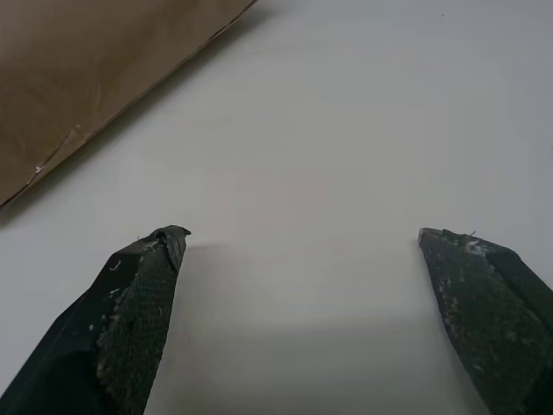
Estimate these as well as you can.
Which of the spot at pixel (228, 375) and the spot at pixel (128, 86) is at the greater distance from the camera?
The spot at pixel (128, 86)
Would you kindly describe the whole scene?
Two dark, worn gripper fingers reach in from the bottom corners over a plain white surface. A brown, papery object, possibly a bag or a piece of cardboard, is partly visible in the upper left corner. The rest of the surface looks empty.
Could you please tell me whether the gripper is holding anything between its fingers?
No, there is nothing between the gripper's fingers.
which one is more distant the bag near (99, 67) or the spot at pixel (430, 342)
The bag near (99, 67)
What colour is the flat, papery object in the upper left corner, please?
The papery object in the upper left corner is brown.
